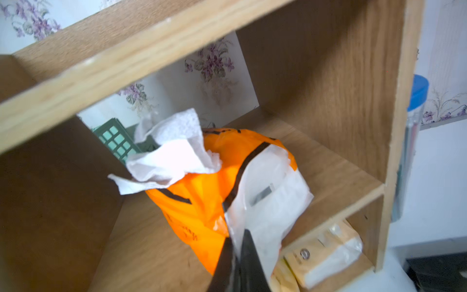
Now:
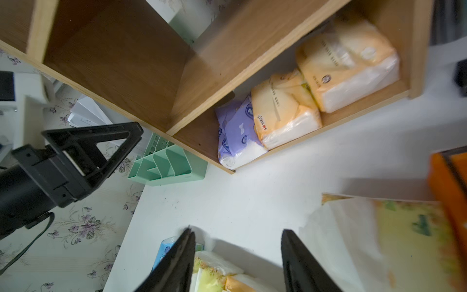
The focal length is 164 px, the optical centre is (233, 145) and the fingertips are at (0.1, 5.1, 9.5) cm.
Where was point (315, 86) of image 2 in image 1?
[295, 262]
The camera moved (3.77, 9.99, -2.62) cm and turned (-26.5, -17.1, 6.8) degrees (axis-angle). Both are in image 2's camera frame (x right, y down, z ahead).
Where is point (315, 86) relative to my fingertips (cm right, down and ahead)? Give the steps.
Same point in image 1: (295, 262)
Lens distortion: small, but non-square pixels can throw off triangulation
Depth ≈ 22.9 cm
Right of the camera ≈ 11.4 cm
Down from the camera ≈ -7.8 cm
From the fingertips = (right, down, depth) - fingertips = (11.4, -7.8, 22.9) - (0.1, 5.1, 9.5) = (11.3, -12.9, 13.4) cm
Between the fingers? no
